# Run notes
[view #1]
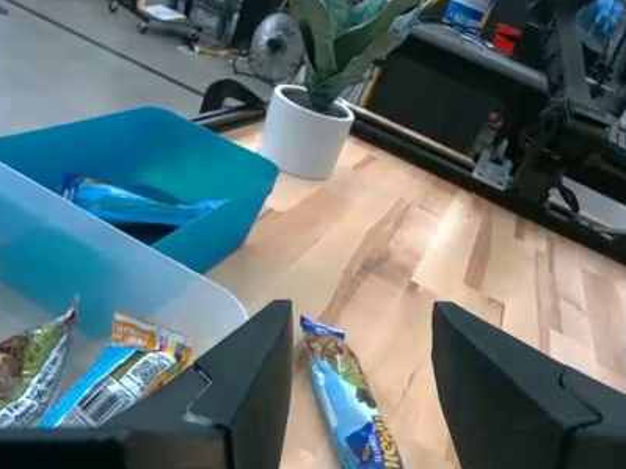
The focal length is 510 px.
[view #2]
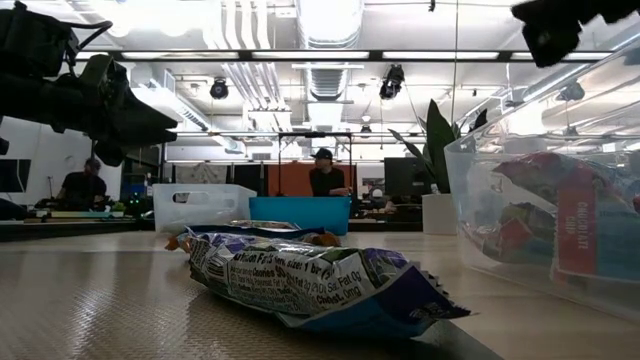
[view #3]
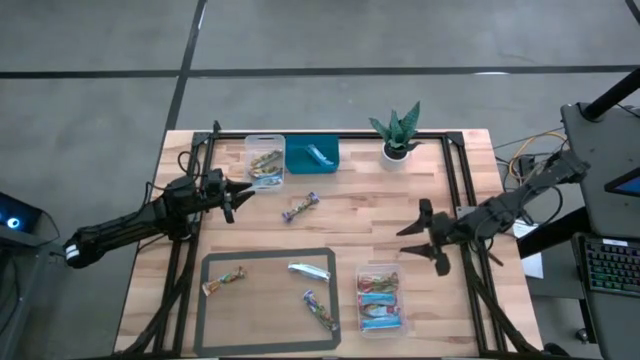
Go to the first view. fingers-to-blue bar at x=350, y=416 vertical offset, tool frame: 13.3 cm down
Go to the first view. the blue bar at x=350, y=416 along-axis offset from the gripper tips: 13.0 cm
